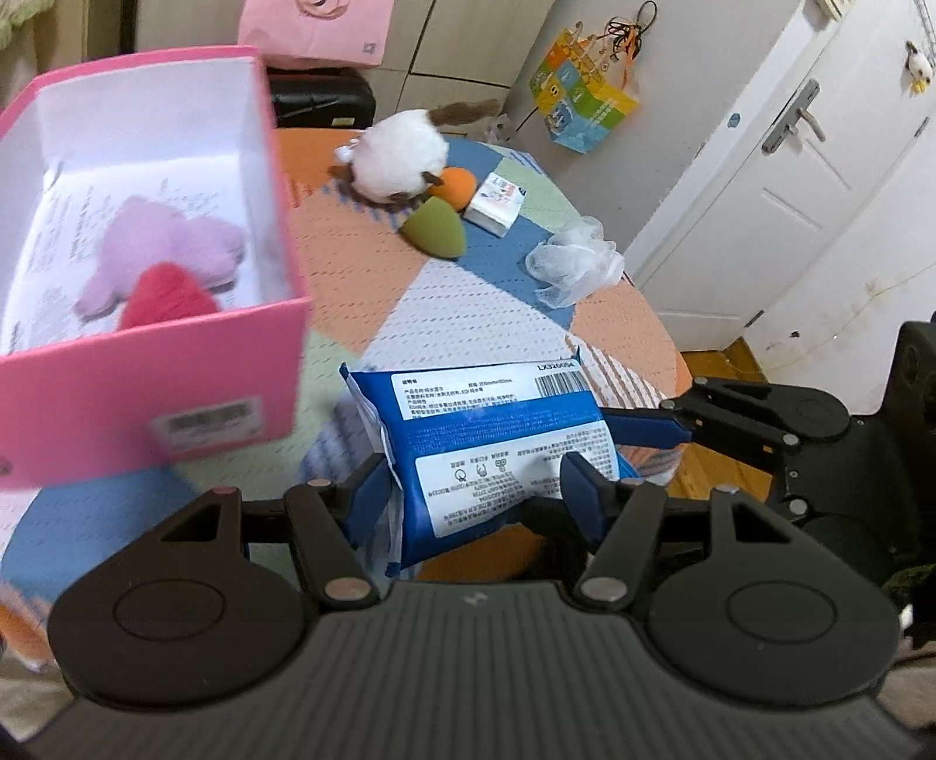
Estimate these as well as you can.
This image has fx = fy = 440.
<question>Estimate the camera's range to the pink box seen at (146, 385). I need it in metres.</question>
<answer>0.121 m</answer>
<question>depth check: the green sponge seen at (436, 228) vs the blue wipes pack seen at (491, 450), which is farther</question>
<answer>the green sponge</answer>
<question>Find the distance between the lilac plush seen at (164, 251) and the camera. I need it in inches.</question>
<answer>8.0 in</answer>
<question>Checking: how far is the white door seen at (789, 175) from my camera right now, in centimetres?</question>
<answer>79.8 cm</answer>
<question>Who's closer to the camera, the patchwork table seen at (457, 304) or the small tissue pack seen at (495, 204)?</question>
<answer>the patchwork table</answer>
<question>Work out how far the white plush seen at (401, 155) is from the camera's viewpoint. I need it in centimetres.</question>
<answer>30.8 cm</answer>
